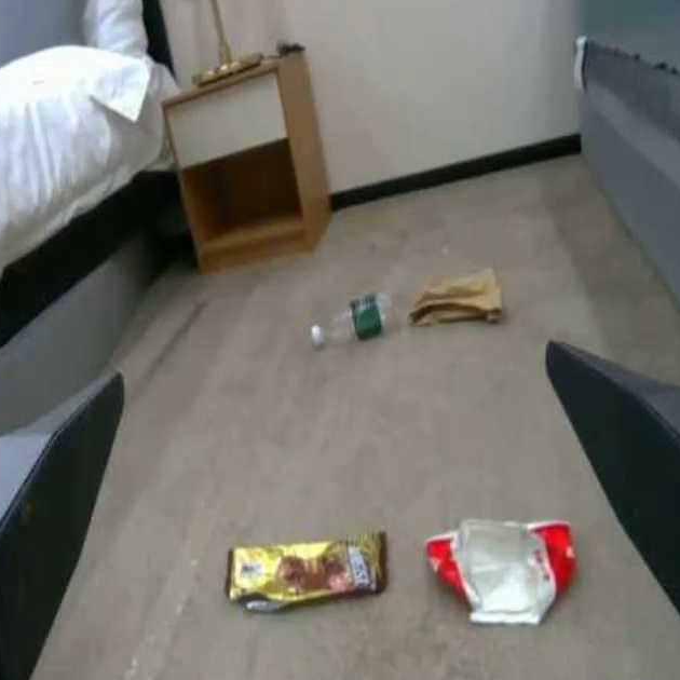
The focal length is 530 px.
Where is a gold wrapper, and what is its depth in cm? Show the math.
Location: (307, 571)
Edges: (226, 582), (385, 564)
Span in the image = √((385 − 226)² + (582 − 564)²) = 160 px
Actual span ≈ 20.5 cm
Depth = focal length × actual span ÷ span in the image = 530 × 20.5 ÷ 160 = 67.9 cm
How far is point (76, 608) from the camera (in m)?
0.748
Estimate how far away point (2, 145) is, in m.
1.092
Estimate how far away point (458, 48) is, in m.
1.674
